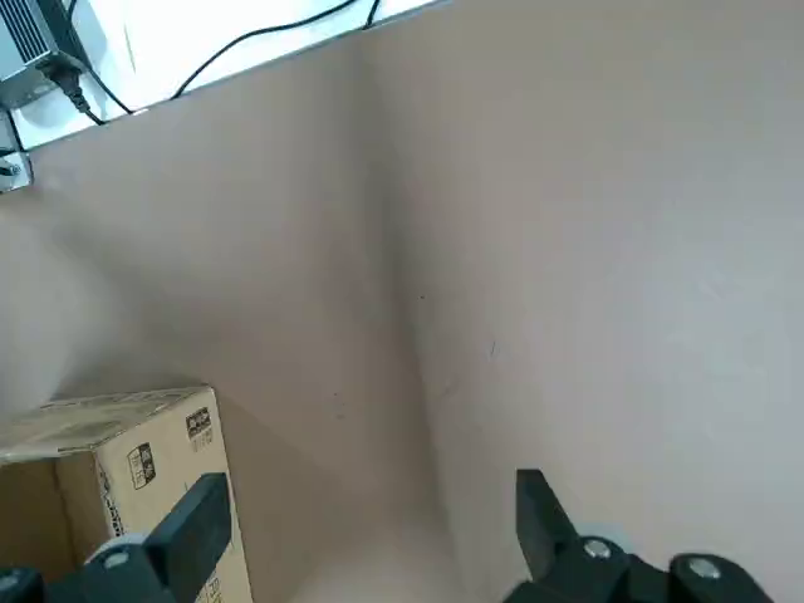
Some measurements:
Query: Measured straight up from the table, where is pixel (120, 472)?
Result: Relative to the table, the height of pixel (120, 472) is 0.180 metres.
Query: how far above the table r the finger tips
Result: To bring its tips level with the table, the hand must descend 0.404 metres.
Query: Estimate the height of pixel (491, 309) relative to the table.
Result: Relative to the table, the height of pixel (491, 309) is 0.000 metres.
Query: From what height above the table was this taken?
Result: The camera is 0.552 metres above the table.
